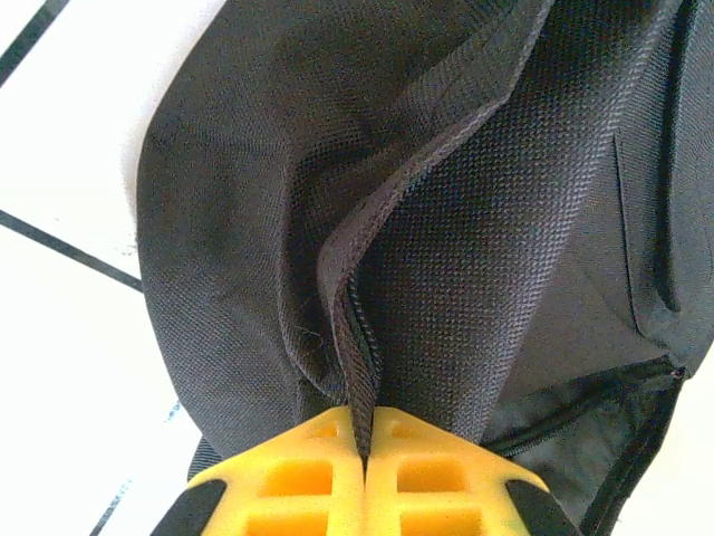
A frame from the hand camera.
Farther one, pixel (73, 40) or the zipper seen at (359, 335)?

pixel (73, 40)

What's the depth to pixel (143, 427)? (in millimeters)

around 164 mm

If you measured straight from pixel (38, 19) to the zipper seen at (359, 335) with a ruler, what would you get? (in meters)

around 0.122 m

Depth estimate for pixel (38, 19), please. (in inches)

around 4.6 in

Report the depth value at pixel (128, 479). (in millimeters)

around 166 mm

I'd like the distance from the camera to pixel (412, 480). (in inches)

around 2.8 in

